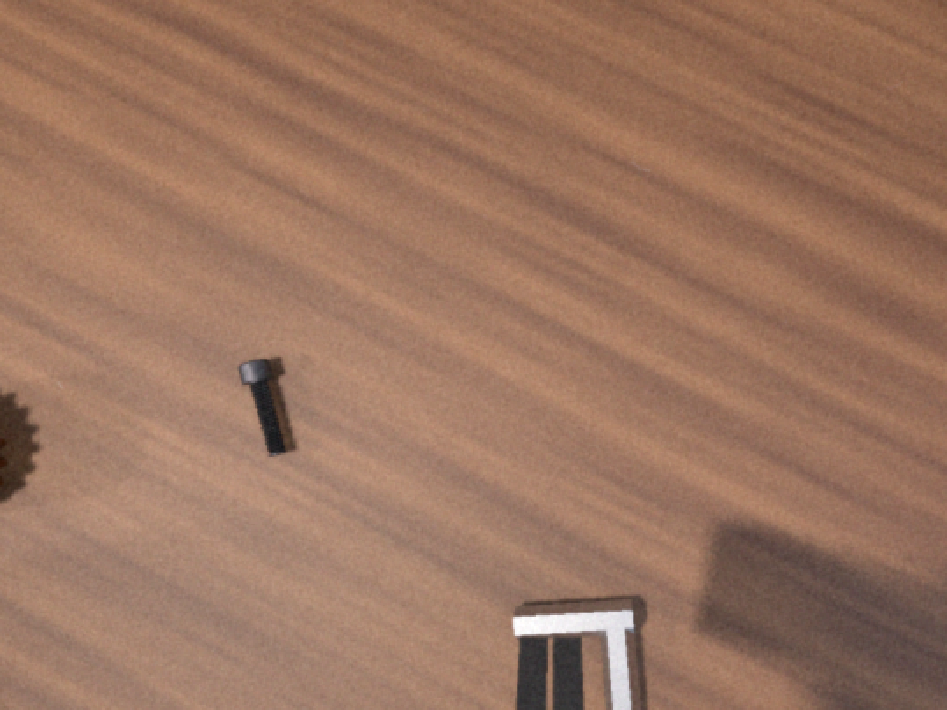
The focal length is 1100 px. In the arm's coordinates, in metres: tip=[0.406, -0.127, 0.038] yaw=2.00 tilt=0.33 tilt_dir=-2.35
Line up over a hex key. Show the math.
Hex key: pixel (617, 689)
Where the gripper would land: (584, 624)
Gap right in the image ≈ 0.007 m
Gap up in the image ≈ -0.012 m
Image right, in the arm's axes = (cos(yaw), sin(yaw)) = (cos(2.00), sin(2.00)) = (-0.416, 0.909)
Image up, in the arm's axes = (-sin(yaw), cos(yaw)) = (-0.909, -0.416)
Move = gap right · image right + gap up · image up = 0.007 · (-0.416, 0.909) + (-0.012) · (-0.909, -0.416) = (0.008, 0.011) m
Target = tip + move = (0.406, -0.127) + (0.008, 0.011) = (0.414, -0.116) m
Distance to move = √(0.008² + 0.011²) = 0.014 m
Lined up before moving (within 0.02 m)? 0.014 < 0.02, so yes
